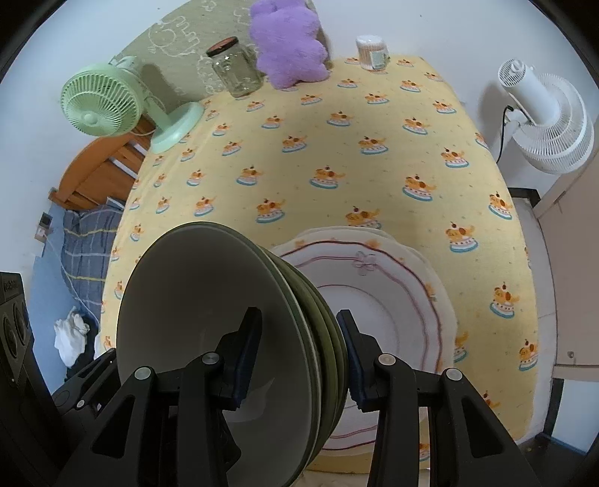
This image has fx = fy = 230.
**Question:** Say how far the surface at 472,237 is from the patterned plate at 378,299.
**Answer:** The 3D distance between the surface at 472,237 and the patterned plate at 378,299 comes to 13.7 cm.

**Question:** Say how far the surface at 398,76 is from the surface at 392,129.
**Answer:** The 3D distance between the surface at 398,76 and the surface at 392,129 comes to 17.4 cm.

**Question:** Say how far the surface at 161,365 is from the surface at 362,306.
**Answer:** The 3D distance between the surface at 161,365 and the surface at 362,306 comes to 16.4 cm.

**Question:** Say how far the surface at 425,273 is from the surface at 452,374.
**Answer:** The 3D distance between the surface at 425,273 and the surface at 452,374 comes to 12.1 cm.

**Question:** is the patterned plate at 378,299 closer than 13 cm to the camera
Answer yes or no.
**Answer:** no

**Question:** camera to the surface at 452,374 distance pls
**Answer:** The camera is separated from the surface at 452,374 by 6.3 cm.

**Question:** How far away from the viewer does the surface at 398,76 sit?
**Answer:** From the viewpoint of this photo, the surface at 398,76 is 30.9 cm away.

